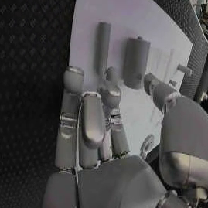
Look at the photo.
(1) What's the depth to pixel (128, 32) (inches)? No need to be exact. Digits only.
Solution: 5
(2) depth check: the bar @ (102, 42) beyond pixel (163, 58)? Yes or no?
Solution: No.
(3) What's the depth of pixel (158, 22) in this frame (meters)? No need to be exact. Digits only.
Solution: 0.15
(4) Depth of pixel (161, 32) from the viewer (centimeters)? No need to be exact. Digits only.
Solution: 16
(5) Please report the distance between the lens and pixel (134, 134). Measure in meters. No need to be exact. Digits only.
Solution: 0.26
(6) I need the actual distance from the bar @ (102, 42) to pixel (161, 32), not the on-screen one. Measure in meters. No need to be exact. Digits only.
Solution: 0.13
